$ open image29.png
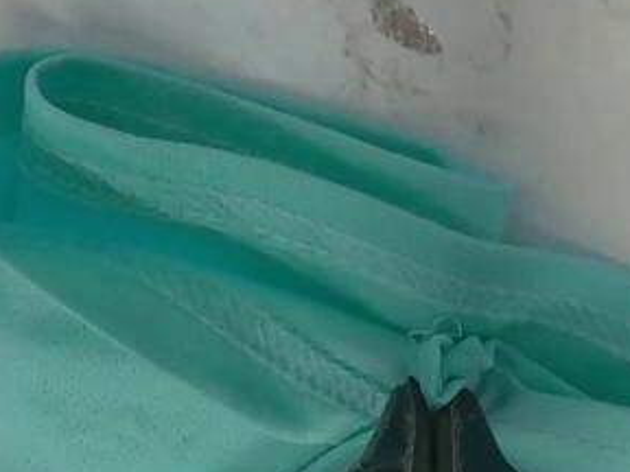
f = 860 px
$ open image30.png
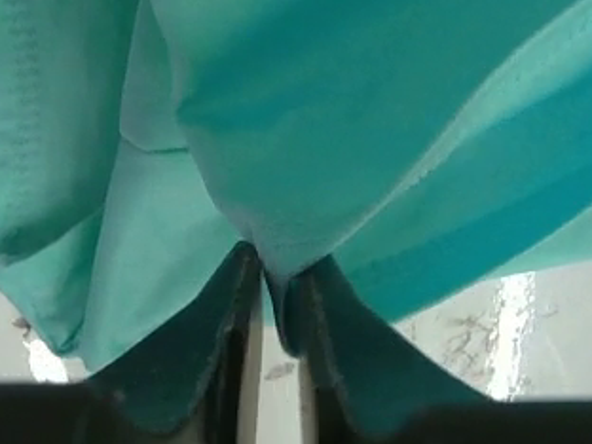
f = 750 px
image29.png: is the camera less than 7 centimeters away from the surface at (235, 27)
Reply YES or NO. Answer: NO.
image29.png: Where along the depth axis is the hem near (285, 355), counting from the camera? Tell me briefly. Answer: That's 15.4 centimeters.
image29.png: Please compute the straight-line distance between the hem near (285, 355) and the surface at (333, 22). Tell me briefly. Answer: 5.8 centimeters
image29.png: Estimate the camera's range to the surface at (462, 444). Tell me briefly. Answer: It's roughly 11.0 centimeters from the lens.
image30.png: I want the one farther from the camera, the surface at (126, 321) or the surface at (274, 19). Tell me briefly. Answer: It's the surface at (126, 321).
